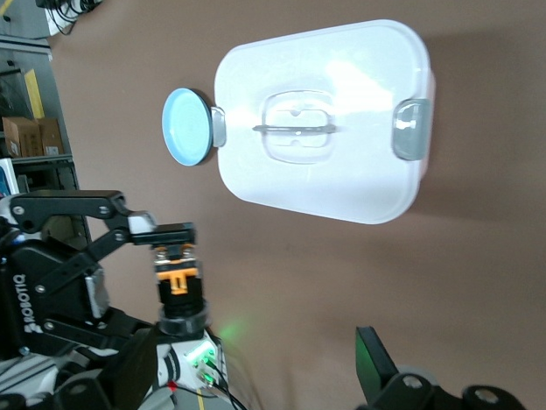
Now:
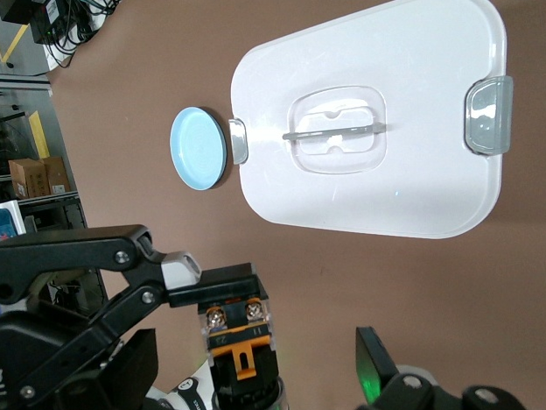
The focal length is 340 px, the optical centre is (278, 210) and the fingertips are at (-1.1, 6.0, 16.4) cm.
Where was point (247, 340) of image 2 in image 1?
[181, 269]
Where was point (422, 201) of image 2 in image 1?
[358, 192]
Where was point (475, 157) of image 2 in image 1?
[398, 160]
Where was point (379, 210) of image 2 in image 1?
[326, 197]
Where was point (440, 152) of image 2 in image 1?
[374, 154]
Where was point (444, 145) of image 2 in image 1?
[377, 149]
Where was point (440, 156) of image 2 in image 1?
[374, 157]
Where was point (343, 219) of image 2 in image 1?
[299, 202]
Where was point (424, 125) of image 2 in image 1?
[364, 131]
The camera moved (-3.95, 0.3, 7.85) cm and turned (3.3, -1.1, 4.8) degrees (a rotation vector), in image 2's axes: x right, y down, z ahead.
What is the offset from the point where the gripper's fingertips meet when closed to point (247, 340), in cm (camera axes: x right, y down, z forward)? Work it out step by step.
Same point in image 1: (181, 269)
Lens distortion: small
Without the rotation = (181, 269) rotated by (-3.3, 1.1, -4.8) degrees = (193, 297)
Disparity in x = 193 - 247 = -54 px
Pixels from centre = 193 - 278 = -85 px
Depth = (focal length · move right - pixels from centre · move ahead) / disparity = (340 · (-3.95) - (-85) · 7.85) / (-54) = (-1343 - (-667.25)) / (-54) = -675.75 / (-54) = 12.5 cm
Right of the camera = (x - centre x) · depth / focal length = (247 - 278) · 12.5 / 340 = -1.1 cm
Down from the camera = (y - centre y) · depth / focal length = (340 - 210) · 12.5 / 340 = 4.8 cm
Offset = (right, down, depth) - fingertips = (-1.1, 4.8, 12.5) - (-1.1, 6.0, 16.4) = (0.0, -1.2, -3.9) cm
Between the fingers? maybe
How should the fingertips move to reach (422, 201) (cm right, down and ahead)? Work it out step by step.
Same point in image 1: (358, 192)
Lens distortion: small
Without the rotation = (358, 192) rotated by (-3.3, 1.1, -4.8) degrees = (364, 205)
Disparity in x = 364 - 422 = -58 px
Pixels from centre = 364 - 278 = 86 px
Depth = (focal length · move right - pixels from centre · move ahead) / disparity = (340 · (-3.95) - 86 · 7.85) / (-58) = (-1343 - 675.1) / (-58) = -2018.1 / (-58) = 34.8 cm
Right of the camera = (x - centre x) · depth / focal length = (422 - 278) · 34.8 / 340 = 14.7 cm
Down from the camera = (y - centre y) · depth / focal length = (201 - 210) · 34.8 / 340 = -0.9 cm
Offset = (right, down, depth) - fingertips = (14.7, -0.9, 34.8) - (-1.1, 6.0, 16.4) = (15.8, -6.9, 18.4) cm
Between the fingers? no
